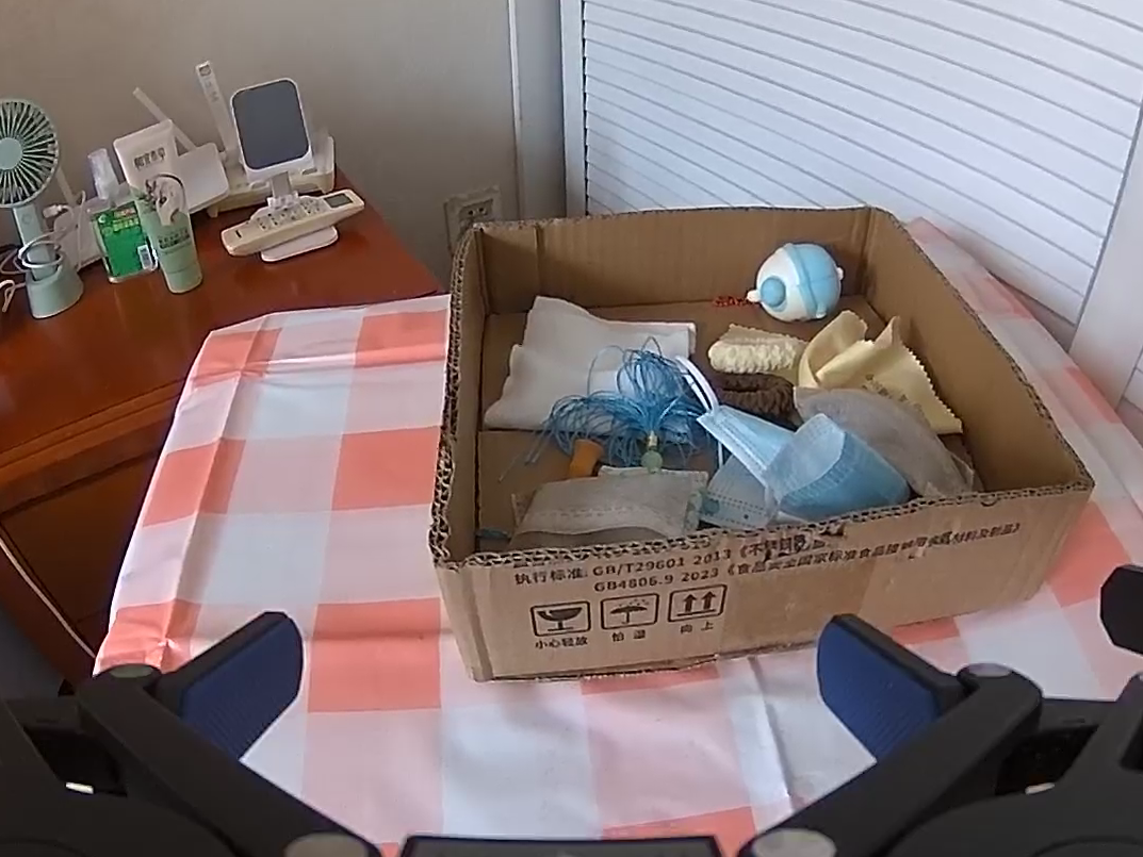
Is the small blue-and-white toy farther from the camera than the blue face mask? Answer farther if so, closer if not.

farther

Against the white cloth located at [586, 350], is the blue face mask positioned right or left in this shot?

right

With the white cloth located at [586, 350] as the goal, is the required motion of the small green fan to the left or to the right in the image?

right

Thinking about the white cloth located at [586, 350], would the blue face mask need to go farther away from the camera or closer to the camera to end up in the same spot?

farther

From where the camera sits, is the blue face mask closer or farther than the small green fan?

closer

